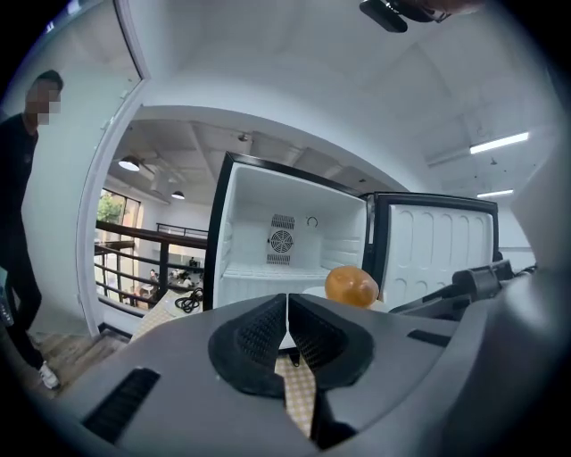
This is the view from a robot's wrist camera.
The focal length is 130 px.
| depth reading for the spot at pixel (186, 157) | 306.5cm |
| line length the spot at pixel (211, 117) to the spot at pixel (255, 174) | 144.5cm |
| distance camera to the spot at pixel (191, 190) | 388.2cm |
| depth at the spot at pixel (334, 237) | 48.0cm |
